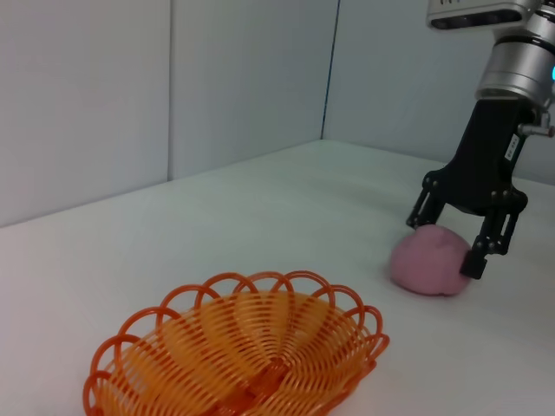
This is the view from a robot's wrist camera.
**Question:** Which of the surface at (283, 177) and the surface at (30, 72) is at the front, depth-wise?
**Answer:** surface at (30, 72)

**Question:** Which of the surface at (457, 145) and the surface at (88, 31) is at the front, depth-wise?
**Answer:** surface at (88, 31)

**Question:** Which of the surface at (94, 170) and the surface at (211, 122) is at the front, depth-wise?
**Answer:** surface at (94, 170)

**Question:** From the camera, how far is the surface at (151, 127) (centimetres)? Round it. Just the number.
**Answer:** 59

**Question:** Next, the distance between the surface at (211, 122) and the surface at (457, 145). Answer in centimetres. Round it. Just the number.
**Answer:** 39

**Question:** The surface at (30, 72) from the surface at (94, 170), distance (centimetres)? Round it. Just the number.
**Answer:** 12

